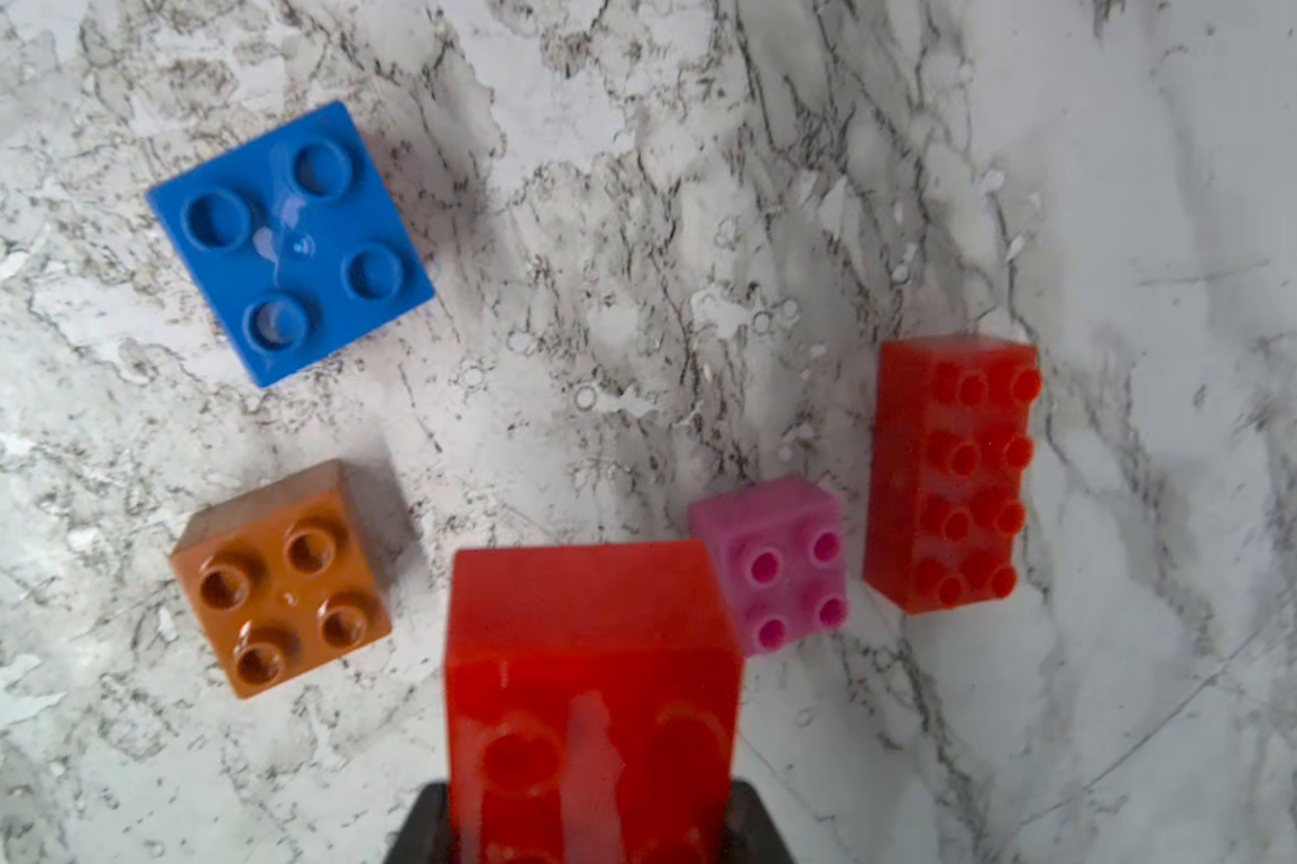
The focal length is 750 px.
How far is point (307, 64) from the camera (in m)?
0.145
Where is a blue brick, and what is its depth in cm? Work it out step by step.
Location: (283, 223)
Edges: (202, 291), (389, 198)
Span in pixels = √((389 − 202)² + (291 − 198)²) = 209 px
Physical span ≈ 3.0 cm
Depth = focal length × physical span ÷ span in pixels = 750 × 3.0 ÷ 209 = 10.8 cm
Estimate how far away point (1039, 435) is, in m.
0.220
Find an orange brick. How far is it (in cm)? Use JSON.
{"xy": [275, 575], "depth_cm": 14.3}
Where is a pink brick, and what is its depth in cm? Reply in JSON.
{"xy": [769, 527], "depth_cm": 17.3}
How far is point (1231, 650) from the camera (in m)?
0.267
